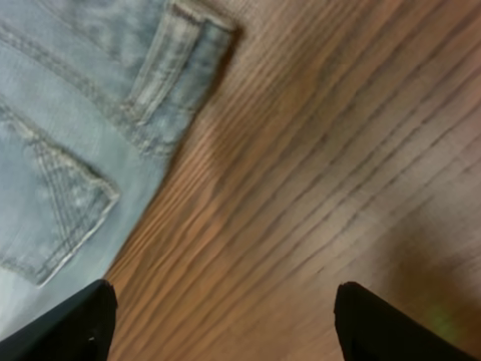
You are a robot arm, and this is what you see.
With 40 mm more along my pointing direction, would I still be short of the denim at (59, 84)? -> yes
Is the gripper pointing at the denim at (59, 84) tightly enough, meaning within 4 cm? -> no
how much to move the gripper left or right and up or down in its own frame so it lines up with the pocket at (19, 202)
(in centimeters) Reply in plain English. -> The sideways and vertical offset from the gripper's axis to the pocket at (19, 202) is 13.1 cm to the left and 2.7 cm down.
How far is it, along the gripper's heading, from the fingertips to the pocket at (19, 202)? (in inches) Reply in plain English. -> The approach depth from the fingertips to the pocket at (19, 202) is about 4.2 in.
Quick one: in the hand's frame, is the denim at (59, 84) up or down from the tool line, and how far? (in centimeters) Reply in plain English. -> The up/down offset of the denim at (59, 84) from the tool axis, in the gripper's own frame, is 4.6 cm up.
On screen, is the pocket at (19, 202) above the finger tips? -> Yes.
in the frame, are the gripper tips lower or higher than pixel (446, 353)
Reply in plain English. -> In the frame, the gripper tips appear higher than pixel (446, 353).
